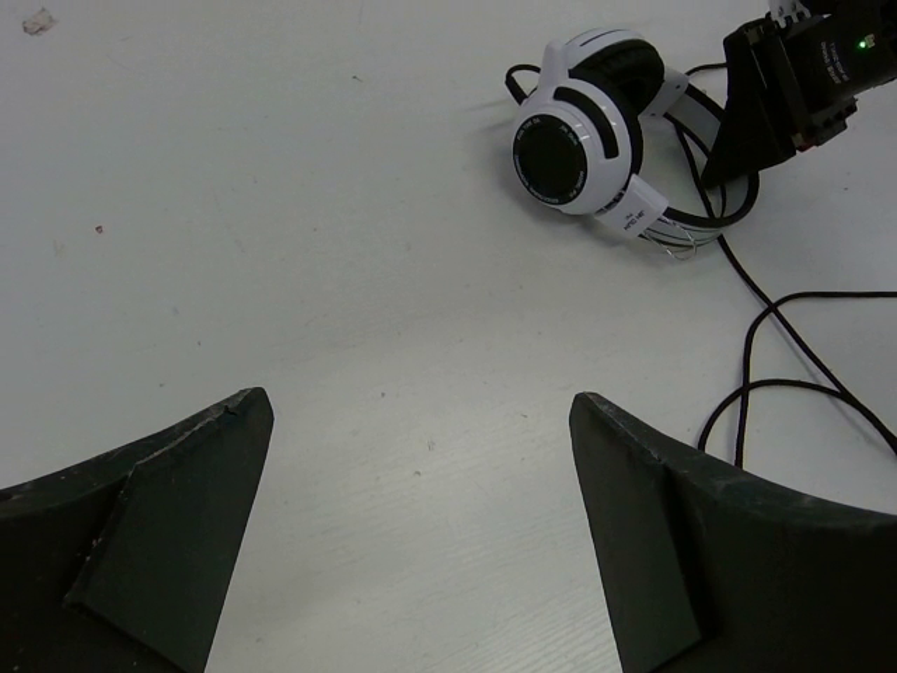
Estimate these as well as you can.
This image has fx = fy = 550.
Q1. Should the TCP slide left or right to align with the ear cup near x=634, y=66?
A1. right

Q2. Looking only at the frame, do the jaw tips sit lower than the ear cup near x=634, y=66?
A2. yes

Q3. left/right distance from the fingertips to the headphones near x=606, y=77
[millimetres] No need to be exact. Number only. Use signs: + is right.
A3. 121

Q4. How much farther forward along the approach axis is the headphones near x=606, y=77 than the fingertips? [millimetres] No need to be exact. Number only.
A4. 304

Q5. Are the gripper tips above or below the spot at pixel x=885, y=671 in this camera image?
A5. above

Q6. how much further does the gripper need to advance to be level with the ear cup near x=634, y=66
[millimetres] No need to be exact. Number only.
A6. 327

